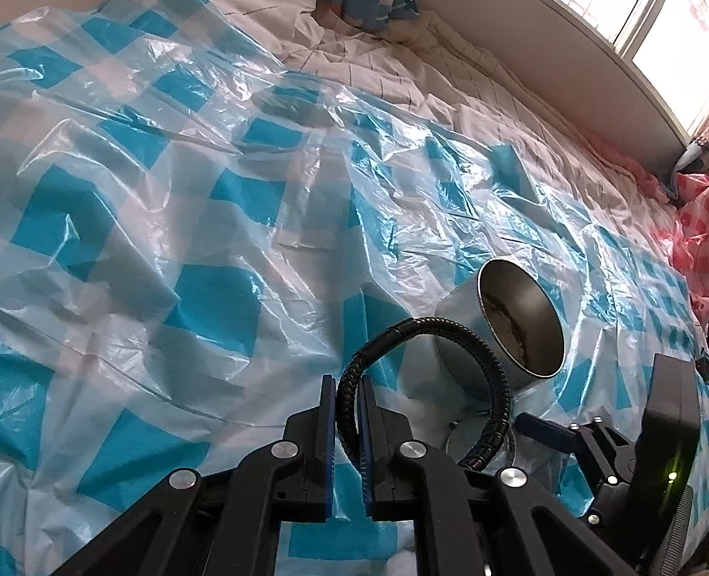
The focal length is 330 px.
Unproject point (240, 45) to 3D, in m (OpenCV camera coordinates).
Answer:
(-0.151, -0.335, 0.341)

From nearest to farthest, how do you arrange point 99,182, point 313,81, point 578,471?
point 99,182, point 578,471, point 313,81

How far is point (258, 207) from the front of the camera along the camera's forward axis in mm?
240

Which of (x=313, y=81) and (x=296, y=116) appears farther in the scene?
(x=313, y=81)

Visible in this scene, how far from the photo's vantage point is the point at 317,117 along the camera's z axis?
0.353 m

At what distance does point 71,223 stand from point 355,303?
0.177 metres

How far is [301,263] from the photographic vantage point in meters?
0.221

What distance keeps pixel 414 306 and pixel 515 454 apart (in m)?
0.136

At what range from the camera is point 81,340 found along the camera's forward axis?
4.89 inches

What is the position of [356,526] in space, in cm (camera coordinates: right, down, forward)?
(0.2, 12.0, 13.5)

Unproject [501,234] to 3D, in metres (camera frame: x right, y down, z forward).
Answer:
(0.173, -0.064, 0.357)

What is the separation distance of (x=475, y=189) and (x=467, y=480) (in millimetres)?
404

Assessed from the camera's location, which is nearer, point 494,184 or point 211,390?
point 211,390

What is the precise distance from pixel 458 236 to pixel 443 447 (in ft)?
0.663

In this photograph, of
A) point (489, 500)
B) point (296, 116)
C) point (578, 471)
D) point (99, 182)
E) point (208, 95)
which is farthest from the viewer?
point (296, 116)

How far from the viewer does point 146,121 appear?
0.668 ft

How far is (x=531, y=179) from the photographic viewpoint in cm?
46.6

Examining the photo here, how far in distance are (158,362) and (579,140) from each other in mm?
1265

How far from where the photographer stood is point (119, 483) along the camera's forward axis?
0.104 metres

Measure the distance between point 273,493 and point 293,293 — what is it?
0.146 meters

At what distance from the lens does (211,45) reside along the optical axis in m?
0.312

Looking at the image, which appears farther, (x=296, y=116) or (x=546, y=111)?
(x=546, y=111)

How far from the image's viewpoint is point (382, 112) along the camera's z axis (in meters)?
0.434
